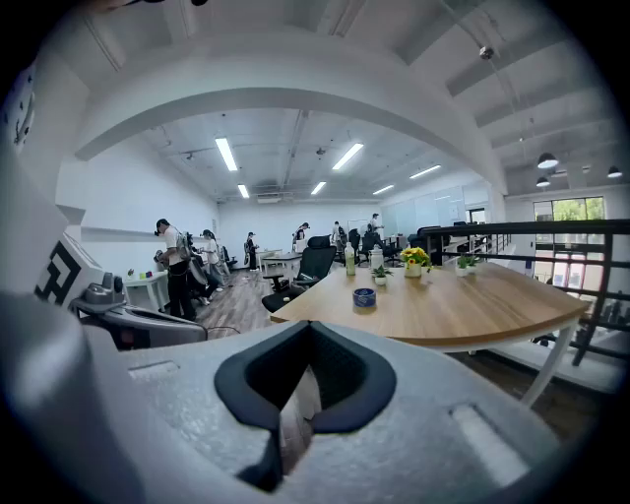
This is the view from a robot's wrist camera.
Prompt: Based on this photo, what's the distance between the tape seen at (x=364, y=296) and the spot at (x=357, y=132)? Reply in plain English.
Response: The tape seen at (x=364, y=296) and the spot at (x=357, y=132) sit about 3.98 meters from each other.

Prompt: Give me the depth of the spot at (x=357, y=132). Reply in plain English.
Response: Judging by eye, the spot at (x=357, y=132) is 2.95 meters from the camera.

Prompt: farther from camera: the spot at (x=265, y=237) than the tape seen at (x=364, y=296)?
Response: Yes

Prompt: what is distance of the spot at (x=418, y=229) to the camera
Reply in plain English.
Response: From the lens, the spot at (x=418, y=229) is about 1.66 meters away.

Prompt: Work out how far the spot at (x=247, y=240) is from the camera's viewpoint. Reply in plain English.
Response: The range from the camera to the spot at (x=247, y=240) is 5.33 meters.

